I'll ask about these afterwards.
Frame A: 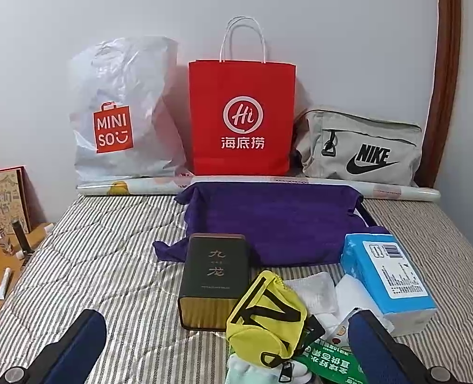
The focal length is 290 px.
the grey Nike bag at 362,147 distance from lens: 0.64 meters
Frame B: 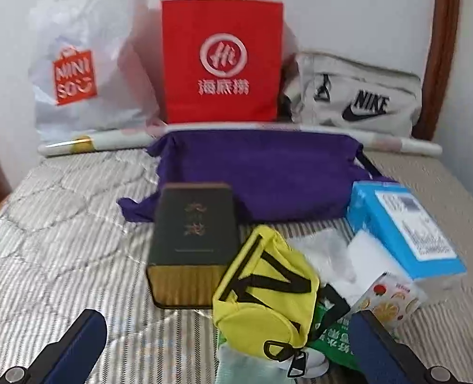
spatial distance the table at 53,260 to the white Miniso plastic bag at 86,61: 0.34 meters
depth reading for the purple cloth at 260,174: 0.45 meters
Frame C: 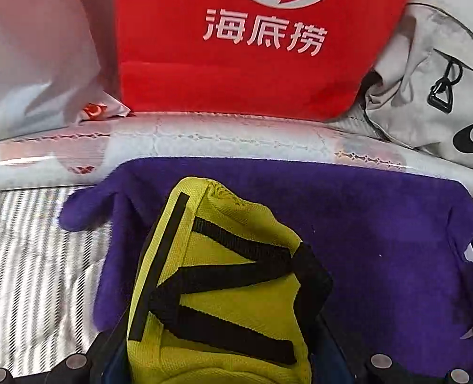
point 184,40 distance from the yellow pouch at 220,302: 0.19 meters
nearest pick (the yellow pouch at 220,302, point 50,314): The yellow pouch at 220,302
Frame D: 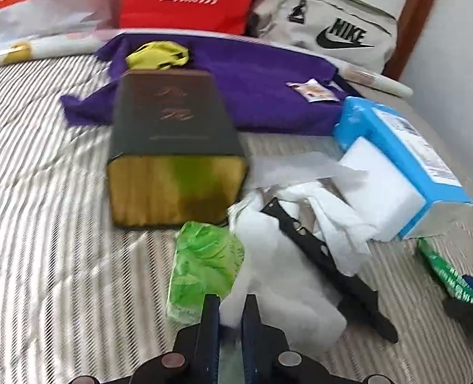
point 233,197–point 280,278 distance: 0.06 meters
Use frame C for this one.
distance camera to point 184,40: 0.20 meters
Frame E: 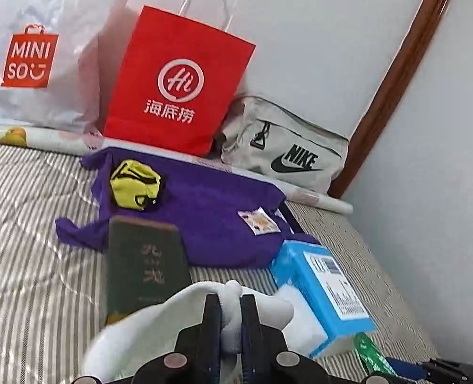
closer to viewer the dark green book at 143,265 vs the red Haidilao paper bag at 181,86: The dark green book
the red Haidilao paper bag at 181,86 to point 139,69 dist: 0.09 meters
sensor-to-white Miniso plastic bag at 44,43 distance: 0.33 meters
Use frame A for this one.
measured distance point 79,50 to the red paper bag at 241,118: 0.47 meters
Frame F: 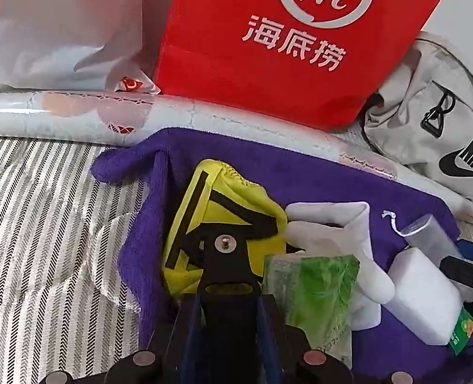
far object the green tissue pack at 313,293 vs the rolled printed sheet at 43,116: The rolled printed sheet
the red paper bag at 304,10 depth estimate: 0.21 meters
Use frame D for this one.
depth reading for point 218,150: 0.16 meters
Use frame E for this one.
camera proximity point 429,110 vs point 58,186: Point 58,186
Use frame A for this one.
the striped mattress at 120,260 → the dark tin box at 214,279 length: 0.20 meters
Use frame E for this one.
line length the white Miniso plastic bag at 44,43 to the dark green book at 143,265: 0.38 meters
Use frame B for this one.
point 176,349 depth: 0.22 meters
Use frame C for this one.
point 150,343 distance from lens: 0.08 meters
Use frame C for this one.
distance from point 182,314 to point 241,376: 0.03 meters
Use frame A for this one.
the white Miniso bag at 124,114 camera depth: 0.54 meters
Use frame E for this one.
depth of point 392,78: 0.77 meters
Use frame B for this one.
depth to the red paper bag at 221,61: 0.52 meters
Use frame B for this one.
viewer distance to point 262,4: 0.46 meters
